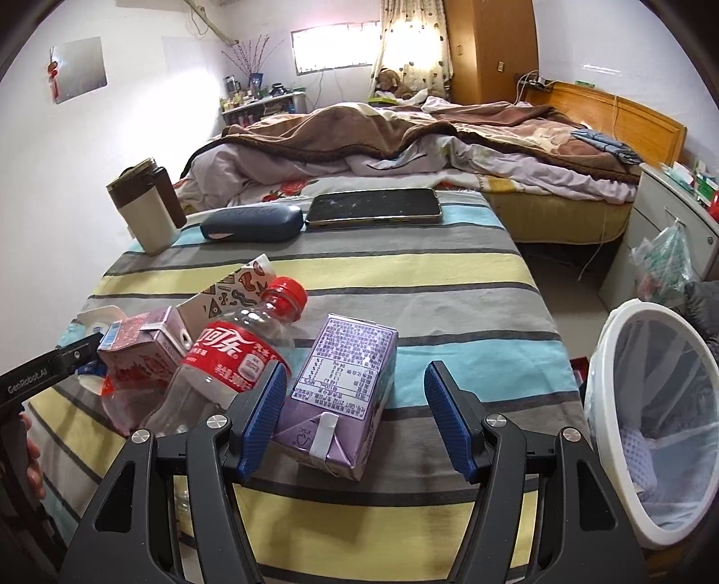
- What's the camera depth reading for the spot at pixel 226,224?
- ~30.8 centimetres
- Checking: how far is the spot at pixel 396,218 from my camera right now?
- ~29.6 centimetres
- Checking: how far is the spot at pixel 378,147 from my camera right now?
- ~73.3 centimetres
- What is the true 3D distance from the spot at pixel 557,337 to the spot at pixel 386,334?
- ~14.1 centimetres
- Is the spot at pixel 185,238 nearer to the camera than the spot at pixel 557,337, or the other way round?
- the spot at pixel 557,337
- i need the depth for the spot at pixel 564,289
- ~82.1 centimetres
